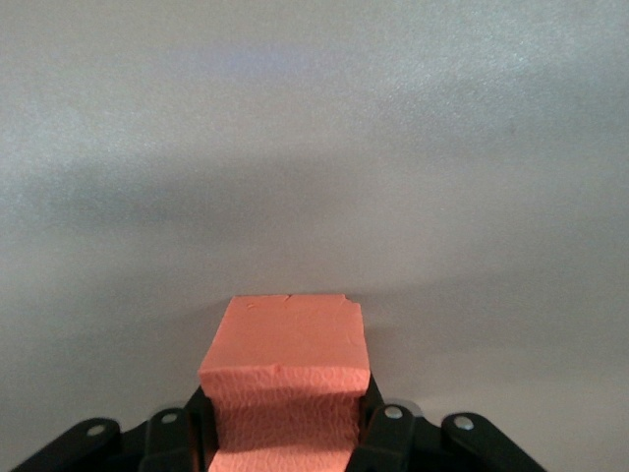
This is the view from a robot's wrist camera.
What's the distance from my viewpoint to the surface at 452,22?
14.6 cm
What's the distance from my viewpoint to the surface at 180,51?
15.0 cm
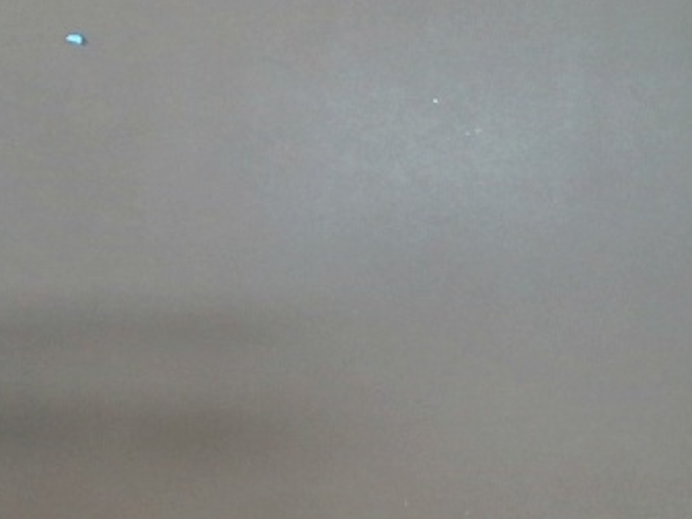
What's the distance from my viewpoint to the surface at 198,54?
62.2 cm
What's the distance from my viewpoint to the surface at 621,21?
63.4 cm
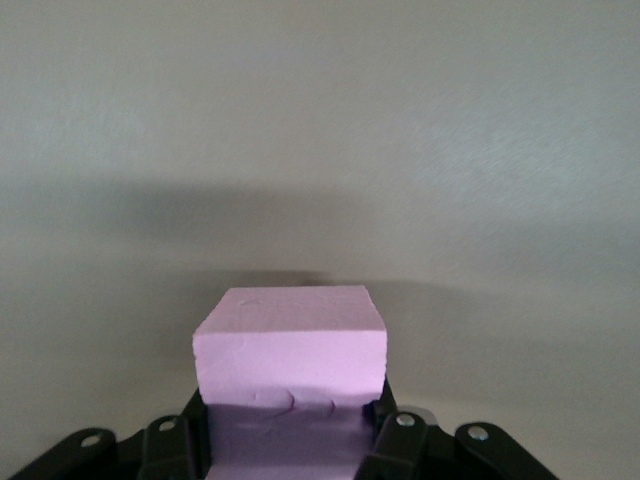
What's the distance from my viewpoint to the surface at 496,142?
20.5 cm
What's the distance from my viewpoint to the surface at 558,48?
19.6 cm
